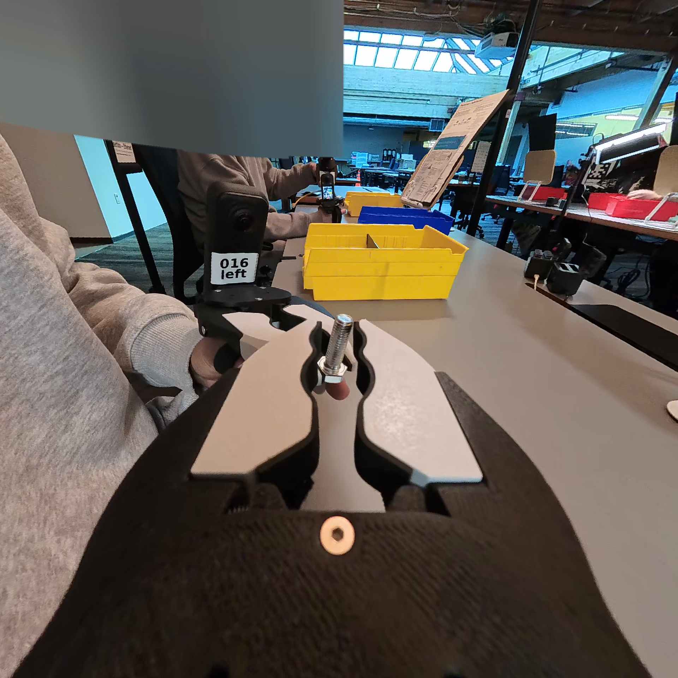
what's the gap in depth from the nut at (330, 368) to the spot at pixel (500, 99)
No need to be exact. Say it as you would aloud.

Eighty-five centimetres.

Out of the bolt at (339, 341) and the yellow bin at (381, 273), which one is the farther away?

The yellow bin.

Which is nearest the camera out of the spot at pixel (483, 107) and the spot at pixel (671, 207)?

The spot at pixel (483, 107).

Distance of the spot at pixel (504, 350) from the lens? No need to be exact. Say it as you would aloud.

Forty-two centimetres.

Which has the lower depth value, the spot at pixel (650, 244) or the spot at pixel (332, 256)?

The spot at pixel (332, 256).

Roughly how far is the yellow bin at (381, 273) from the bolt at (339, 341) in the actual scene? No need to be exact. Say it as you would aloud.

Thirty-nine centimetres.

